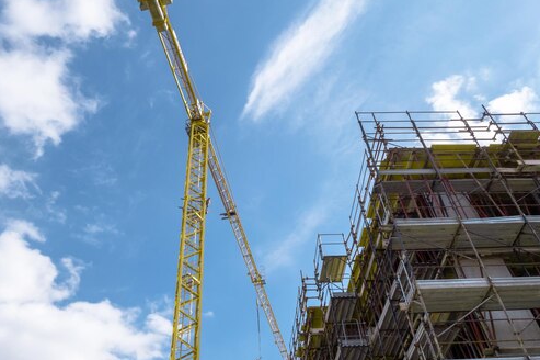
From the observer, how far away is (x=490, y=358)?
10221mm

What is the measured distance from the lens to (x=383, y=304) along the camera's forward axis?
17203mm

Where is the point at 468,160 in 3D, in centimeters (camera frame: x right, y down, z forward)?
(680, -66, 1670)

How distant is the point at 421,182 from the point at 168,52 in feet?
81.7

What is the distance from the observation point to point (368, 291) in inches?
715

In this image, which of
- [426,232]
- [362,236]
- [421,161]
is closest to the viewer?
[426,232]

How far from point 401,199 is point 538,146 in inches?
198

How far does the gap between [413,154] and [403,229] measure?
4473mm

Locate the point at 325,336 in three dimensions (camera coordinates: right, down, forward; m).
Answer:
(2.34, 6.56, 20.34)

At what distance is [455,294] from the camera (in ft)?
38.0

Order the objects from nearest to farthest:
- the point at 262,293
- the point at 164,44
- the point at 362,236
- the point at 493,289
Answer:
the point at 493,289, the point at 362,236, the point at 164,44, the point at 262,293

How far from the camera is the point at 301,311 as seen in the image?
23087 mm

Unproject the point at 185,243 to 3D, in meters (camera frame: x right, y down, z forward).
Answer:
(-5.29, 3.93, 29.84)

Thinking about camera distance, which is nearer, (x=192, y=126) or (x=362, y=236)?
(x=362, y=236)

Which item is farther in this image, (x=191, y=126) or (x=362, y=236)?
(x=191, y=126)

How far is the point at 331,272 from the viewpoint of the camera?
21.9 metres

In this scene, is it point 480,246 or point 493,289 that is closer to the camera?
point 493,289

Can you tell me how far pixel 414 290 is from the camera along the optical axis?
11568 millimetres

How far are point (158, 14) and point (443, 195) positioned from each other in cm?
2467

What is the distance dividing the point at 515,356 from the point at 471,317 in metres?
2.16

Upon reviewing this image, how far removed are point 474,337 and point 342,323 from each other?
5.53m

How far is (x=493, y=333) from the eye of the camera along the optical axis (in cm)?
1244

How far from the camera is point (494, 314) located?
13.1 meters
